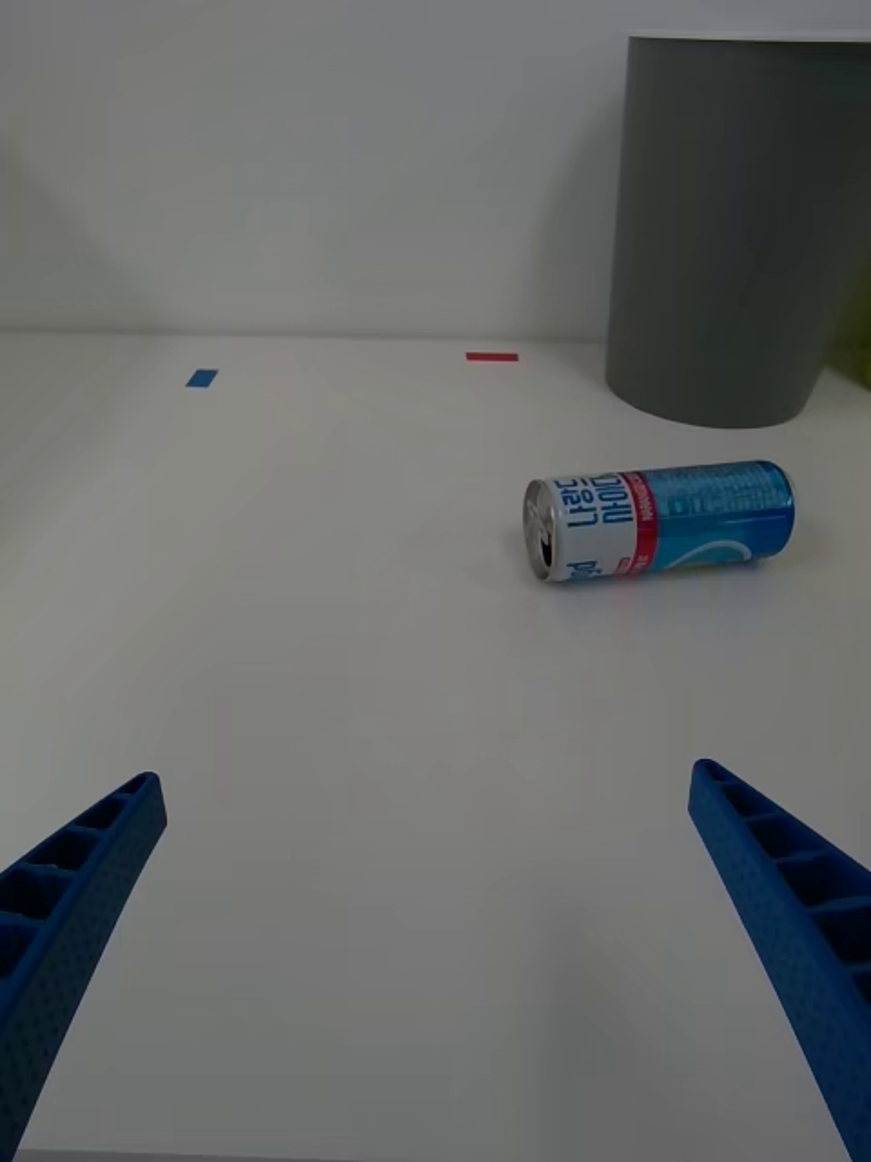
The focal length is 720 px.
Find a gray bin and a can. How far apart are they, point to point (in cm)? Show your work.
Gray bin: at (744, 218), depth ≈ 42.6 cm
Can: at (663, 521), depth ≈ 35.0 cm
Difference in the image plane ≈ 20.4 cm
Depth difference = 42.6 − 35.0 = 7.6 cm
Total distance = √(difference in the image plane² + depth difference²) = √(20.4² + 7.6²) = 21.8 cm
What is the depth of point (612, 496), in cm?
34.8
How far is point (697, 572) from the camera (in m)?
0.382
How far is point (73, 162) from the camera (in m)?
0.573
